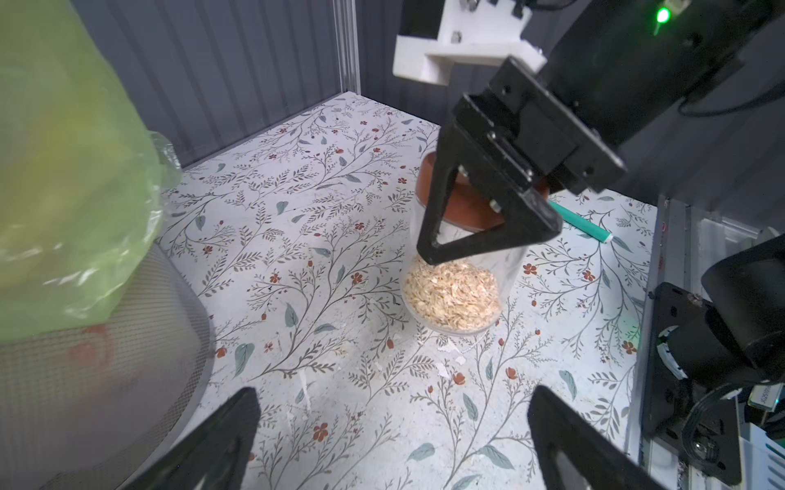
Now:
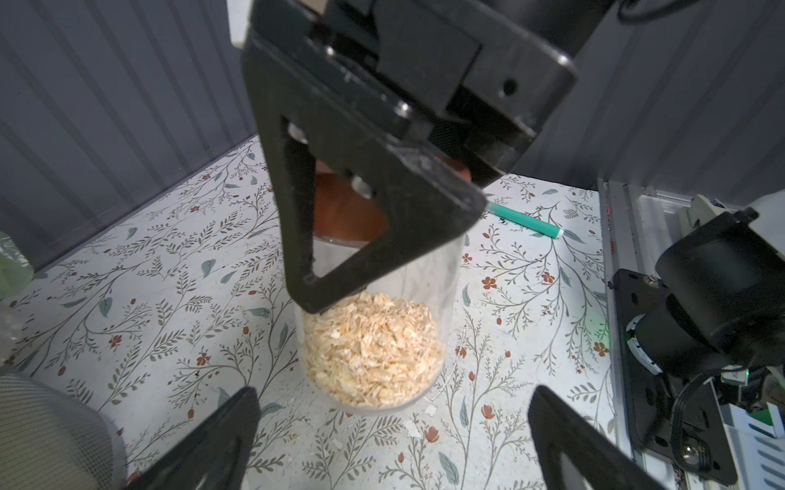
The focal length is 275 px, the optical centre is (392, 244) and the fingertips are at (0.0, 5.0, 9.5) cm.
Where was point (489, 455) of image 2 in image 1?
[507, 407]
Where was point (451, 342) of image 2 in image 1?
[503, 304]
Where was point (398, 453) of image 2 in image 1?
[428, 386]
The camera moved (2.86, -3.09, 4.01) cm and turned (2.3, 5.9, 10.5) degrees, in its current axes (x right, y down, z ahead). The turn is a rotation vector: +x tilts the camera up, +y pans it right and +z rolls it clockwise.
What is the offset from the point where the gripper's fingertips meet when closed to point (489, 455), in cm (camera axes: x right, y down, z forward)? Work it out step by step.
Same point in image 1: (507, 407)
Lens distortion: small
Corrected for the turn = (507, 407) rotated by (-2.3, -5.9, -10.5) degrees = (505, 394)
Parallax in y = 394 − 455 = -61 px
Pixels from centre = 394 − 244 = 150 px
Depth = (focal length × move down − pixels from centre × move ahead) / parallax = (275 × (-3.09) − 150 × 4.01) / (-61) = (-849.75 − 601.5) / (-61) = -1451.25 / (-61) = 23.8 cm
Right of the camera ≈ 8.4 cm
Down from the camera ≈ 17.2 cm
Offset = (right, down, depth) − fingertips = (8.4, 17.2, 23.8) − (0.0, 5.0, 9.5) = (8.4, 12.2, 14.3) cm
Would closing now pinch that exact spot? no
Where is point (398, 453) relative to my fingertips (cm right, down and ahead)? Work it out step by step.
Same point in image 1: (428, 386)
Lens distortion: small
Corrected for the turn = (428, 386) rotated by (-2.3, -5.9, -10.5) degrees = (427, 392)
Parallax in y = 392 − 453 = -61 px
Pixels from centre = 392 − 244 = 148 px
Depth = (focal length × move down − pixels from centre × move ahead) / parallax = (275 × (-3.09) − 148 × 4.01) / (-61) = (-849.75 − 593.48) / (-61) = -1443.23 / (-61) = 23.7 cm
Right of the camera ≈ 0.6 cm
Down from the camera ≈ 17.0 cm
Offset = (right, down, depth) − fingertips = (0.6, 17.0, 23.7) − (0.0, 5.0, 9.5) = (0.6, 12.0, 14.2) cm
Would closing now pinch that exact spot? no
